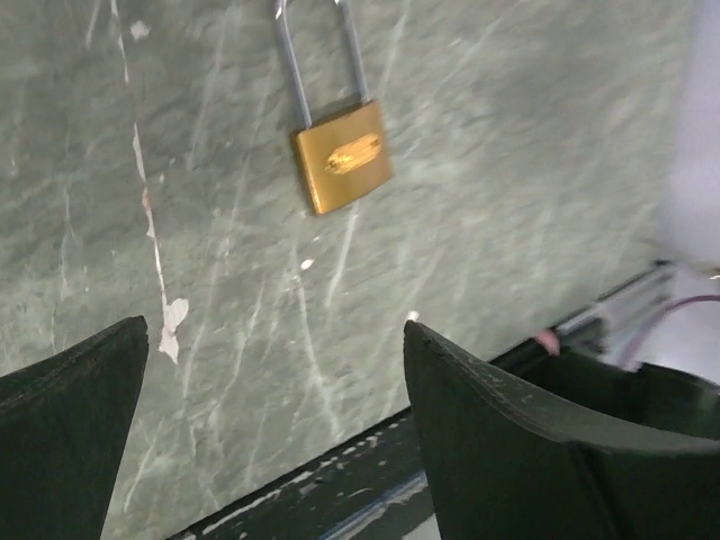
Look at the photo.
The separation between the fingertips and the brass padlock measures 5.2 inches.
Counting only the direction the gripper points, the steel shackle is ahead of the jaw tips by 6.1 inches.
